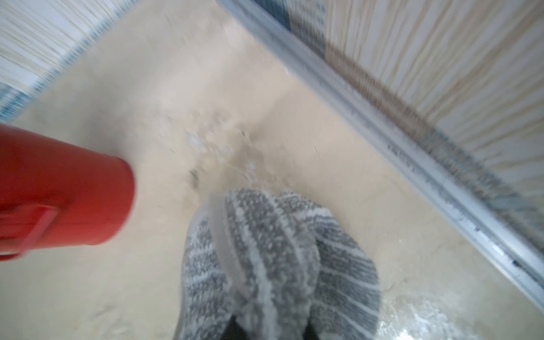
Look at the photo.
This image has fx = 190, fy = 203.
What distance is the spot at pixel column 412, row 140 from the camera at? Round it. Approximately 18 centimetres
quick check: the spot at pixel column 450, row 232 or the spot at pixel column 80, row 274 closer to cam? The spot at pixel column 450, row 232
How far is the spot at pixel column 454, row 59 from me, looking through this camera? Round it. Approximately 11 centimetres
